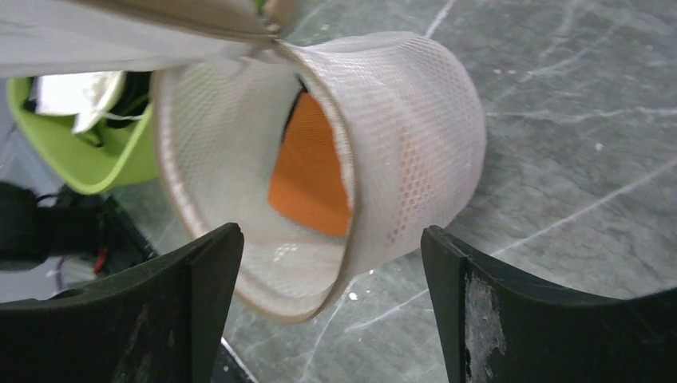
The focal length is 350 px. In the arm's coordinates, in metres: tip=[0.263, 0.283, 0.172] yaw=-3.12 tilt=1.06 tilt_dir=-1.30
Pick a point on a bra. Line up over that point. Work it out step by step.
Bra: pixel (307, 171)
Spot straight below the gripper: (416, 235)
Error right in the picture ~ -0.062 m
Error up in the picture ~ 0.047 m
Picture right, in the arm's axes = (cos(yaw), sin(yaw)) = (cos(-3.12), sin(-3.12)) = (-1.000, -0.022)
Picture up, in the arm's axes = (-sin(yaw), cos(yaw)) = (0.022, -1.000)
Move = error right * picture right + error up * picture up = -0.062 * (-1.000, -0.022) + 0.047 * (0.022, -1.000) = (0.063, -0.046) m
Target = tip + move = (0.263, 0.283) + (0.063, -0.046) = (0.326, 0.237) m
Length of the move = sqrt(0.063**2 + (-0.046)**2) = 0.078 m
Lined up to begin with (within 0.02 m)? 0.078 >= 0.02, so no
